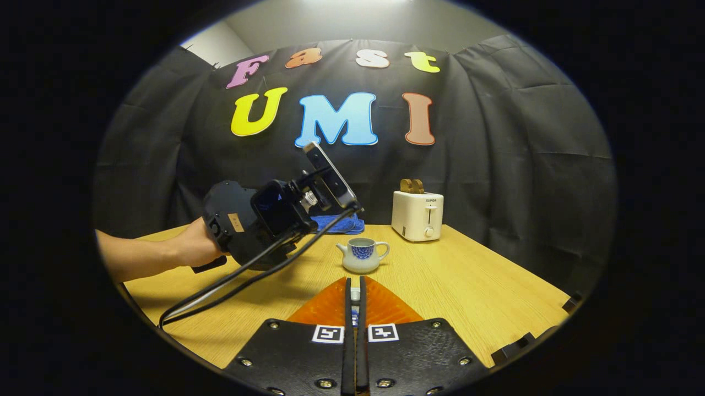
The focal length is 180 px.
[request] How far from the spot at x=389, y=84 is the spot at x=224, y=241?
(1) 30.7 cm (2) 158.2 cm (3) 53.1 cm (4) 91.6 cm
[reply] 4
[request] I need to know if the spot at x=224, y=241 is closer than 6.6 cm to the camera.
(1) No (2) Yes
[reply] 1
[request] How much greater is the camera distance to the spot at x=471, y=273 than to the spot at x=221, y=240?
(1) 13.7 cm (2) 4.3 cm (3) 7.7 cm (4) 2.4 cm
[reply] 1
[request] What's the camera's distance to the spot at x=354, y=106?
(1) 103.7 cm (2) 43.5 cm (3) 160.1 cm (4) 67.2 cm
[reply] 4
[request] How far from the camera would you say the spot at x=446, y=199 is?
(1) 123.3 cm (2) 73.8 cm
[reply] 2
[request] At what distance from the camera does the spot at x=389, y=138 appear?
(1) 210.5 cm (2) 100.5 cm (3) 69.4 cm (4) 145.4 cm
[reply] 3
